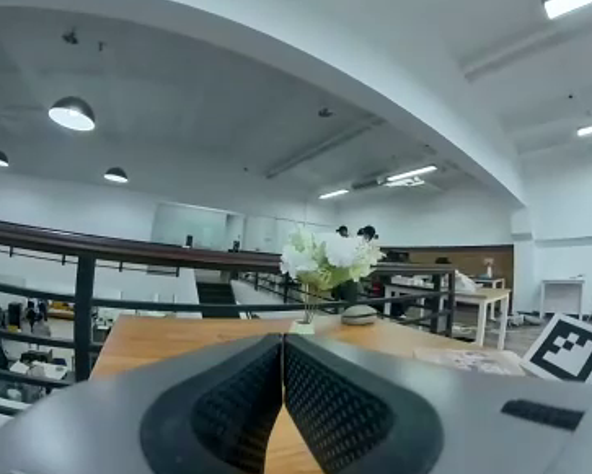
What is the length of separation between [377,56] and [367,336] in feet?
6.374

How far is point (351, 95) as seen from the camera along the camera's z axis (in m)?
1.547

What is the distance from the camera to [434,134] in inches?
76.34

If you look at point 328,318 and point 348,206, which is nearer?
point 328,318

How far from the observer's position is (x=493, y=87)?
2659 millimetres

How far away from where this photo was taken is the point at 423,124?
1815 millimetres

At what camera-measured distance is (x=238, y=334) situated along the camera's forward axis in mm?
679

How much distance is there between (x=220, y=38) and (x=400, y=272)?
5.938 feet

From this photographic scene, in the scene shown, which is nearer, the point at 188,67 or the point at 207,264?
the point at 207,264

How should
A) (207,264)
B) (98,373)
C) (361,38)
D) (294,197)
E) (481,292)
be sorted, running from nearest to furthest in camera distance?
(98,373)
(207,264)
(361,38)
(481,292)
(294,197)

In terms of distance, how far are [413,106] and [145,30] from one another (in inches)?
116.31

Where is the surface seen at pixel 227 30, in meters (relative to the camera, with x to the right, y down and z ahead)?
(-0.349, -1.090, 1.016)

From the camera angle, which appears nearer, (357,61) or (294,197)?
(357,61)

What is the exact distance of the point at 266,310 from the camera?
111.6cm

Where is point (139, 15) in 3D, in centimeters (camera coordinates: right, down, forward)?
(-79.2, -113.4, 83.4)

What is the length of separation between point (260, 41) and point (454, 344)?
1630 mm

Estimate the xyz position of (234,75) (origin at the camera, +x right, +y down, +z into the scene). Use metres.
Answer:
(-0.852, -2.270, 2.982)

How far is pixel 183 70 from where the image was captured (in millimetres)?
2774

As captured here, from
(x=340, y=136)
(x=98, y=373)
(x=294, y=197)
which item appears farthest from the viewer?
(x=294, y=197)

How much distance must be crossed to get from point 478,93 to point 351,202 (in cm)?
414.7

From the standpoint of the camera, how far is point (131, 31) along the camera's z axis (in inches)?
75.44

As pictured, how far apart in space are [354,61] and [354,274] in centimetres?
165.9

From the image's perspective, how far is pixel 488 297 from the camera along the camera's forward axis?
74.05 inches
